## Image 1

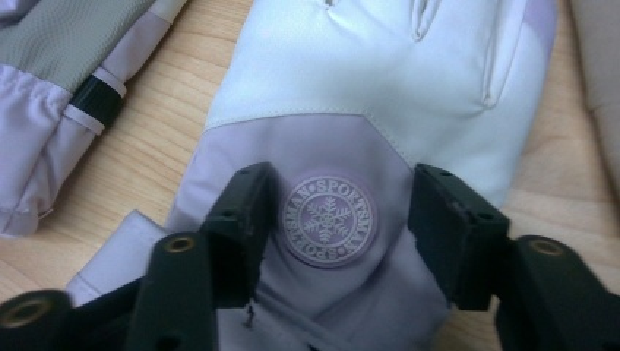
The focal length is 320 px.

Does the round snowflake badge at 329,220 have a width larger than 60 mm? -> no
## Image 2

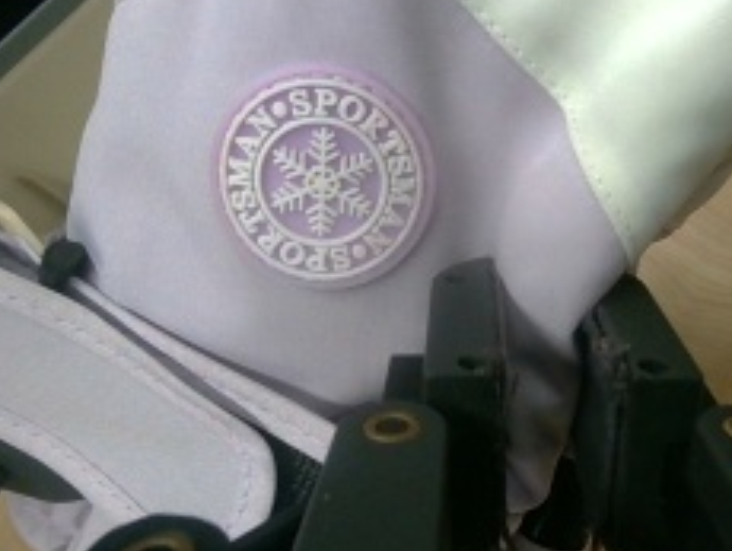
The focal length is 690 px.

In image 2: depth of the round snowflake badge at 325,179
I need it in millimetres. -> 94 mm
